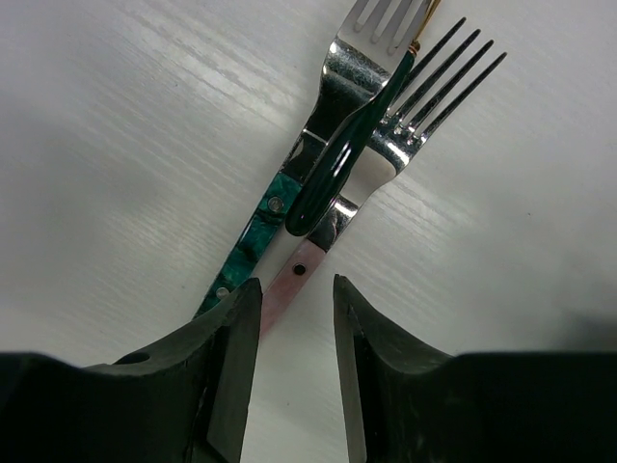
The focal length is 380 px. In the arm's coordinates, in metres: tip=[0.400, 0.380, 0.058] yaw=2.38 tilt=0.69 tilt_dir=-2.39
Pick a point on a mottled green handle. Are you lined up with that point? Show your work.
Mottled green handle: at (268, 216)
Going straight down, the gripper lands at: (296, 270)
Error right in the image ≈ -0.011 m
Error up in the image ≈ 0.024 m
Image right, in the arm's axes = (cos(yaw), sin(yaw)) = (cos(2.38), sin(2.38)) = (-0.724, 0.690)
Image up, in the arm's axes = (-sin(yaw), cos(yaw)) = (-0.690, -0.724)
Move = error right × image right + error up × image up = -0.011 × (-0.724, 0.690) + 0.024 × (-0.690, -0.724) = (-0.009, -0.025) m
New position = tip + move = (0.400, 0.380) + (-0.009, -0.025) = (0.391, 0.355) m
Distance to move = √((-0.009)² + (-0.025)²) = 0.027 m
Lined up (within 0.02 m)? 0.027 ≥ 0.02, so no
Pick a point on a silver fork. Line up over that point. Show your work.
Silver fork: at (397, 140)
Going straight down, the gripper lands at: (296, 270)
Error right in the image ≈ 0.043 m
Error up in the image ≈ 0.055 m
Image right, in the arm's axes = (cos(yaw), sin(yaw)) = (cos(2.38), sin(2.38)) = (-0.724, 0.690)
Image up, in the arm's axes = (-sin(yaw), cos(yaw)) = (-0.690, -0.724)
Move = error right × image right + error up × image up = 0.043 × (-0.724, 0.690) + 0.055 × (-0.690, -0.724) = (-0.069, -0.010) m
New position = tip + move = (0.400, 0.380) + (-0.069, -0.010) = (0.331, 0.370) m
Distance to move = √((-0.069)² + (-0.010)²) = 0.070 m
Lined up already (within 0.02 m)? 0.070 ≥ 0.02, so no
